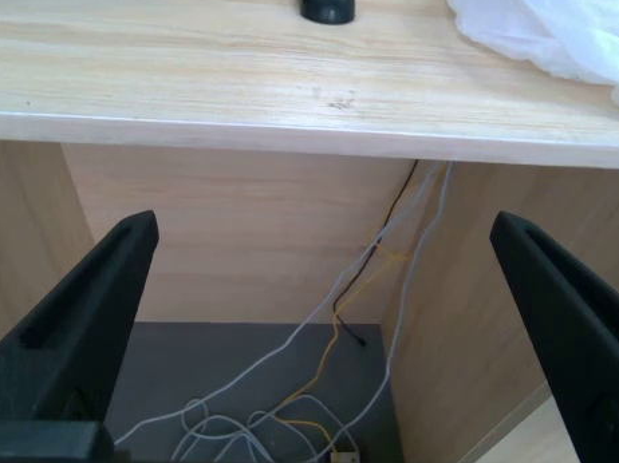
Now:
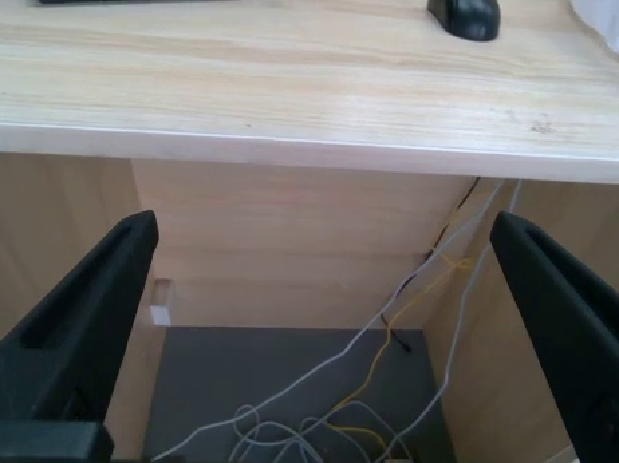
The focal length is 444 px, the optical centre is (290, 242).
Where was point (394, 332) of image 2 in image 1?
[344, 327]
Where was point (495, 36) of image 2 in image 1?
[349, 20]
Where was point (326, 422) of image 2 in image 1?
[274, 415]
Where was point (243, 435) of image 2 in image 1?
[190, 429]
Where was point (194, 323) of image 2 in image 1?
[149, 317]
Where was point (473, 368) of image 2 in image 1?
[416, 361]
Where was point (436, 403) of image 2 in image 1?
[381, 396]
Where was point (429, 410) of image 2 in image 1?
[373, 402]
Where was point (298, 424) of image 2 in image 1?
[246, 418]
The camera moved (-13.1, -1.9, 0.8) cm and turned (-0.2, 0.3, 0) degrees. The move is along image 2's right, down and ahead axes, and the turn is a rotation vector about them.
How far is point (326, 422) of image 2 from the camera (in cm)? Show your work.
Same point in image 1: (274, 415)
Lens distortion: small
Corrected for the turn = (274, 415) rotated by (0.2, -0.3, 0) degrees = (272, 413)
Disparity in x = 272 - 326 = -54 px
Pixels from centre = 272 - 290 = -18 px
Depth = (focal length · move right - pixels from centre · move ahead) / disparity = (444 · (-13.1) - (-18) · 0.8) / (-54) = (-5816.4 - (-14.4)) / (-54) = -5802 / (-54) = 107.4 cm
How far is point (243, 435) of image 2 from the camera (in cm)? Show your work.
Same point in image 1: (190, 429)
Lens distortion: small
Corrected for the turn = (190, 429) rotated by (0.2, -0.3, 0) degrees = (188, 427)
Disparity in x = 188 - 243 = -55 px
Pixels from centre = 188 - 290 = -102 px
Depth = (focal length · move right - pixels from centre · move ahead) / disparity = (444 · (-13.1) - (-102) · 0.8) / (-55) = (-5816.4 - (-81.6)) / (-55) = -5734.8 / (-55) = 104.3 cm
